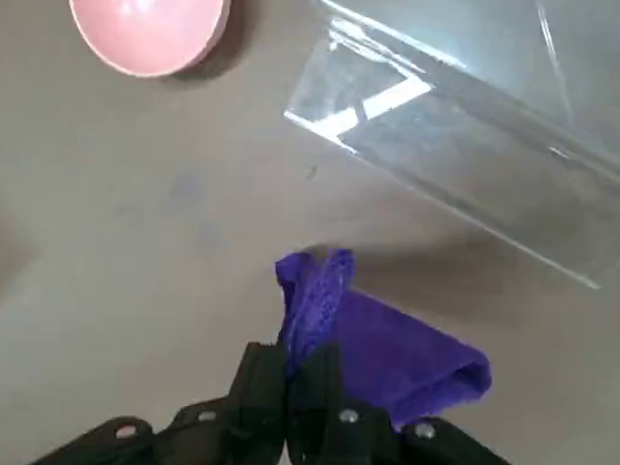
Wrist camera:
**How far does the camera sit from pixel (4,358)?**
53.6 cm.

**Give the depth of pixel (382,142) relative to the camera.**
38.0 cm.

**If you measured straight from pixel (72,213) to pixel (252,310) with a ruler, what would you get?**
21.5 cm.

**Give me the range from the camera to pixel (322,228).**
40.9 cm.

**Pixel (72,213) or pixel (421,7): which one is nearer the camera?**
Pixel (421,7).

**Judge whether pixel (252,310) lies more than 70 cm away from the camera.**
No.

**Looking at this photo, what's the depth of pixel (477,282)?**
38.7 cm.

